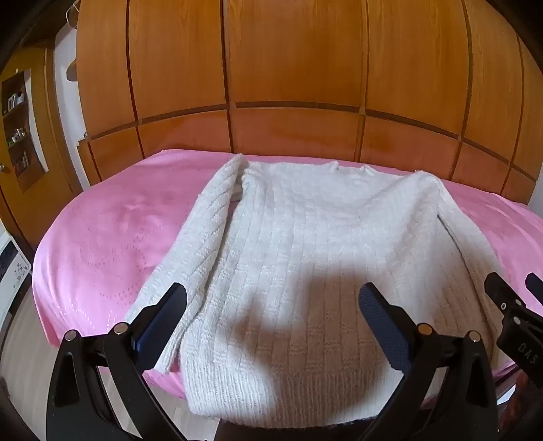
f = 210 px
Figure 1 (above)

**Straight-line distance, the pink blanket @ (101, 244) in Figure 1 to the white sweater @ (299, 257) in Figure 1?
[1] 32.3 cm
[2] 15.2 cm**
[1] 32.3 cm

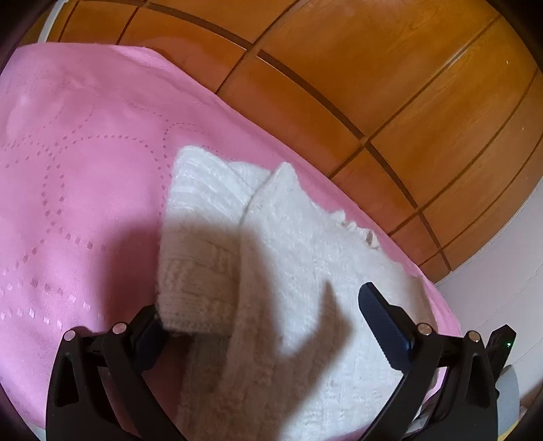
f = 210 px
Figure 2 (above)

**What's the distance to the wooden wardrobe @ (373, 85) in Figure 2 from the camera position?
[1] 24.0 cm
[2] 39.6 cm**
[2] 39.6 cm

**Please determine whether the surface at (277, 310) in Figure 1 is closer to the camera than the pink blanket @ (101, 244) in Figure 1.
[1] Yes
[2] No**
[1] Yes

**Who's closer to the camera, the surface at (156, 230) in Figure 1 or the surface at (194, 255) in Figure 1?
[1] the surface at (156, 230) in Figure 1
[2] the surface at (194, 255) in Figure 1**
[2] the surface at (194, 255) in Figure 1

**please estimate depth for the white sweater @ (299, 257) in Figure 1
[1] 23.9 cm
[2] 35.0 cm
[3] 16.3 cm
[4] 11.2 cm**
[1] 23.9 cm

